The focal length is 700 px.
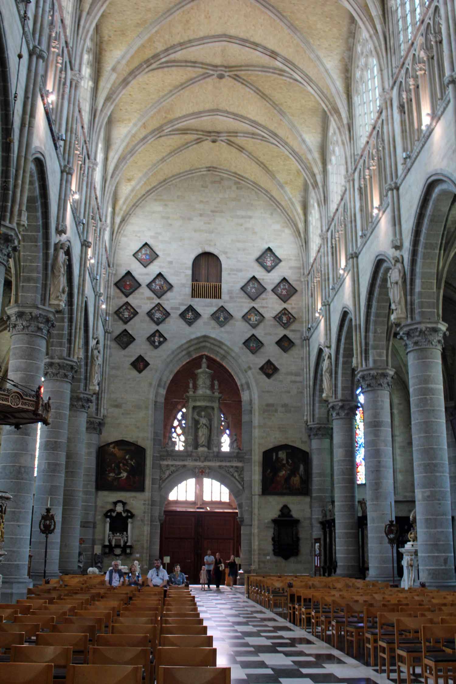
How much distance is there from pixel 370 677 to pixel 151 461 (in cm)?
2401

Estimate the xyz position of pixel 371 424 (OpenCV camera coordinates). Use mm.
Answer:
(4425, 2558, 21734)

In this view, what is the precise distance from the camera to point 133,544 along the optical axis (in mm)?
30516

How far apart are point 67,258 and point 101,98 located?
827 centimetres

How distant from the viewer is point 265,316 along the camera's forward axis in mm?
34219

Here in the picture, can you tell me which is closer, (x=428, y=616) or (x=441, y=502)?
(x=428, y=616)

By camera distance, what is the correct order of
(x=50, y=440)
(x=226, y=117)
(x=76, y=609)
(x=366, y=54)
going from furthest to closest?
(x=226, y=117) → (x=366, y=54) → (x=50, y=440) → (x=76, y=609)

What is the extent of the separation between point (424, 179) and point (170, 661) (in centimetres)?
1436

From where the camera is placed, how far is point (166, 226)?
1388 inches

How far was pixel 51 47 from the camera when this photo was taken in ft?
58.3

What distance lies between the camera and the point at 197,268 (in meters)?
34.9

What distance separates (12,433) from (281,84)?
1981 cm

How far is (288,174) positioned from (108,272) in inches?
395

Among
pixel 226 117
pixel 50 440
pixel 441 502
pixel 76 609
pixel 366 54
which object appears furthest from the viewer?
pixel 226 117

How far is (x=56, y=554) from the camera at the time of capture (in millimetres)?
19906

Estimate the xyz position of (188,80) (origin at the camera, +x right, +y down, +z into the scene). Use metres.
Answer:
(-1.64, -10.99, 29.58)

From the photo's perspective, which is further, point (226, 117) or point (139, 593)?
point (226, 117)

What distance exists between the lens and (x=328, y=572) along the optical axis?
28625mm

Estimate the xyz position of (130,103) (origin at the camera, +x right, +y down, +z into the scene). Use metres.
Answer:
(-4.08, -10.03, 29.56)

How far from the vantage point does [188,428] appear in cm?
3397

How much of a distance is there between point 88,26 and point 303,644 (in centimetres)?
1812

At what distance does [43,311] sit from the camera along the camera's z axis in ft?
54.4

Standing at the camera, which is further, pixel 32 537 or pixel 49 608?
pixel 32 537
